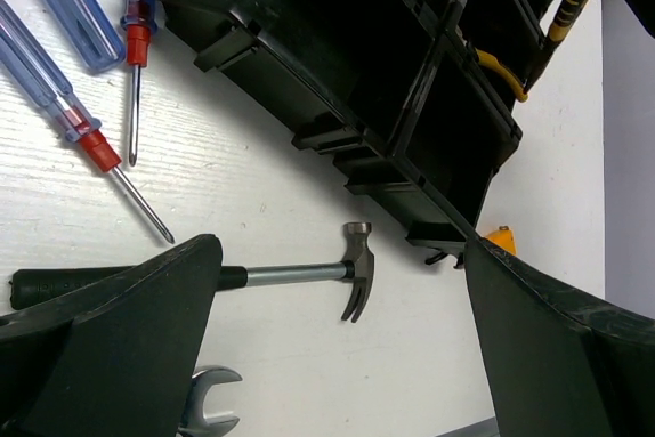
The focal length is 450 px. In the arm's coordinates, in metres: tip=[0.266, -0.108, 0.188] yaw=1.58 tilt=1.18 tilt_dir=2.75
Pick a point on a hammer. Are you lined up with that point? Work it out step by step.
Hammer: at (34, 285)
Where the gripper would land if it went straight down: (154, 249)
Offset right in the picture ≈ -0.062 m
Offset up in the picture ≈ -0.018 m
Picture right, in the arm's axes = (cos(yaw), sin(yaw)) = (cos(1.58), sin(1.58)) = (-0.009, 1.000)
Picture up, in the arm's axes = (-sin(yaw), cos(yaw)) = (-1.000, -0.009)
Move = offset right × picture right + offset up × picture up = -0.062 × (-0.009, 1.000) + (-0.018) × (-1.000, -0.009) = (0.019, -0.062) m
Target = tip + move = (0.266, -0.108) + (0.019, -0.062) = (0.285, -0.170) m
Length of the move = √(0.019² + (-0.062)²) = 0.065 m
Lined up (within 0.02 m)? 0.065 ≥ 0.02, so no
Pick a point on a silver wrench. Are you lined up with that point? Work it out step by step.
Silver wrench: at (199, 430)
Where the gripper would land if it went straight down: (154, 249)
Offset right in the picture ≈ 0.032 m
Offset up in the picture ≈ -0.113 m
Picture right, in the arm's axes = (cos(yaw), sin(yaw)) = (cos(1.58), sin(1.58)) = (-0.009, 1.000)
Picture up, in the arm's axes = (-sin(yaw), cos(yaw)) = (-1.000, -0.009)
Move = offset right × picture right + offset up × picture up = 0.032 × (-0.009, 1.000) + (-0.113) × (-1.000, -0.009) = (0.113, 0.033) m
Target = tip + move = (0.266, -0.108) + (0.113, 0.033) = (0.379, -0.075) m
Length of the move = √(0.113² + 0.033²) = 0.118 m
Lined up (within 0.02 m)? 0.118 ≥ 0.02, so no
